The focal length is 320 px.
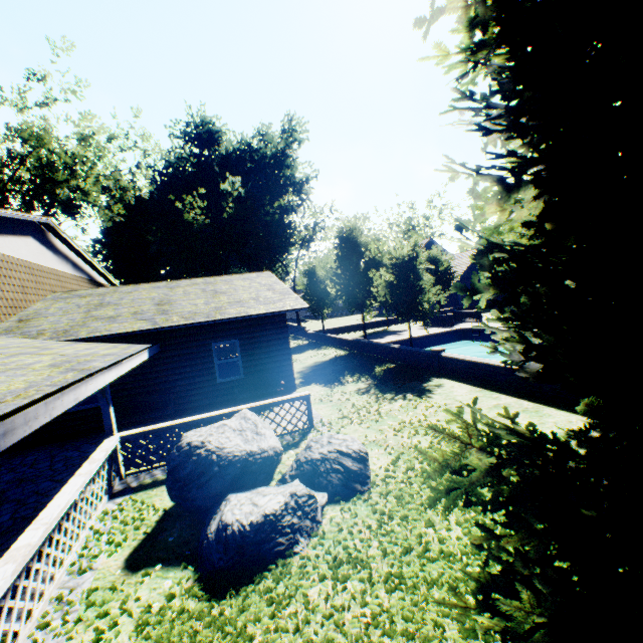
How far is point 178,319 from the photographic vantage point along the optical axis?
11.2 metres

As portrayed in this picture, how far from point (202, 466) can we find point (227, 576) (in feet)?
5.75

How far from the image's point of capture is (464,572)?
3234 millimetres

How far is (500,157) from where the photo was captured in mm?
3035

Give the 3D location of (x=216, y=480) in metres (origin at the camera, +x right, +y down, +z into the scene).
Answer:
(-1.84, 2.79, 5.62)

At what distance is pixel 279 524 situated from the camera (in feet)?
15.8

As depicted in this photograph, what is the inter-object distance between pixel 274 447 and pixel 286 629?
296cm

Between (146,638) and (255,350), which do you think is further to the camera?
(255,350)

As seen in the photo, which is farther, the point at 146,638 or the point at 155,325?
the point at 155,325

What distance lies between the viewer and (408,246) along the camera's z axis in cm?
1551

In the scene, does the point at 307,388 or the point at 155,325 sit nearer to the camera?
the point at 155,325

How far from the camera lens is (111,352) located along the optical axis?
25.8 feet

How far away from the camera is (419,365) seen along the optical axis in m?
14.9

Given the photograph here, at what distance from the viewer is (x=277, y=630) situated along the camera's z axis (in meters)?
3.62

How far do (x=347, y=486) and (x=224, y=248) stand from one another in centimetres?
3910

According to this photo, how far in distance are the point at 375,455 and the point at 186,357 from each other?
8350 mm

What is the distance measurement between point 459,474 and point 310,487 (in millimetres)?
3603

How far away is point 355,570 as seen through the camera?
4.24m

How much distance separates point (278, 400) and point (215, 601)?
16.4ft

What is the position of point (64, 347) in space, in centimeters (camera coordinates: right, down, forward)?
(-669, 67, 838)

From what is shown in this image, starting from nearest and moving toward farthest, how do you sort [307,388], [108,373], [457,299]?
[108,373], [307,388], [457,299]

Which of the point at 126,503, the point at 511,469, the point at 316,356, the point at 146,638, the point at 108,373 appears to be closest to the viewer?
the point at 511,469

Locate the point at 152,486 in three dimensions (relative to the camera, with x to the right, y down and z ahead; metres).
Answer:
(-3.81, 3.72, 7.23)
